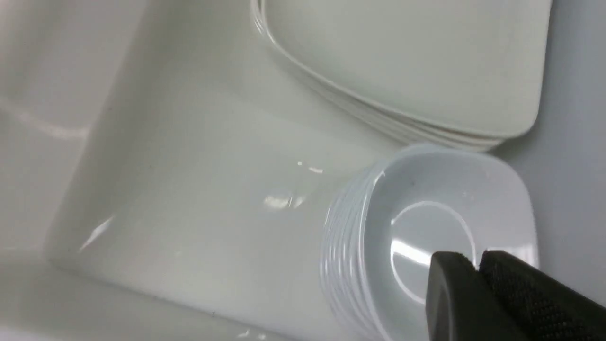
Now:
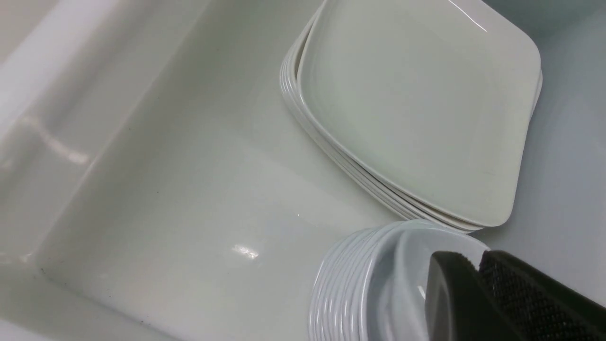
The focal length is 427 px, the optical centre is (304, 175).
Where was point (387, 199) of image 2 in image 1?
[391, 128]
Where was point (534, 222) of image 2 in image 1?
[566, 122]
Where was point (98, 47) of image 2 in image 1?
[58, 30]
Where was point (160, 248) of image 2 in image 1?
[161, 221]
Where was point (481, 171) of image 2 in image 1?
[498, 76]
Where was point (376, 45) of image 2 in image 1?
out of view
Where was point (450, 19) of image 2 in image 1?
out of view
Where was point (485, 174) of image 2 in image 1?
[503, 78]
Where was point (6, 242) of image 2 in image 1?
[11, 241]
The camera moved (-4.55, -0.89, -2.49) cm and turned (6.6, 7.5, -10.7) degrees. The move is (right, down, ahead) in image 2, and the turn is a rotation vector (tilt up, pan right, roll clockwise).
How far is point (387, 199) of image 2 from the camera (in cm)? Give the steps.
In image 1: (391, 128)
Lens distortion: small
With the camera's turn undone = (391, 128) rotated by (-6.6, -7.5, 10.7) degrees = (336, 189)
Parallax in x = 336 - 387 = -51 px
Pixels from centre = 336 - 304 = 32 px
Depth = (focal length * move right - pixels from centre * move ahead) / parallax = (427 * (-4.55) - 32 * (-2.49)) / (-51) = (-1942.85 - (-79.68)) / (-51) = -1863.17 / (-51) = 36.5 cm
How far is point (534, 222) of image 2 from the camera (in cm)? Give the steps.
In image 1: (566, 122)
Lens distortion: small
With the camera's turn undone = (566, 122) rotated by (-6.6, -7.5, 10.7) degrees = (495, 214)
Parallax in x = 495 - 534 = -39 px
Pixels from centre = 495 - 304 = 191 px
Depth = (focal length * move right - pixels from centre * move ahead) / parallax = (427 * (-4.55) - 191 * (-2.49)) / (-39) = (-1942.85 - (-475.59)) / (-39) = -1467.26 / (-39) = 37.6 cm
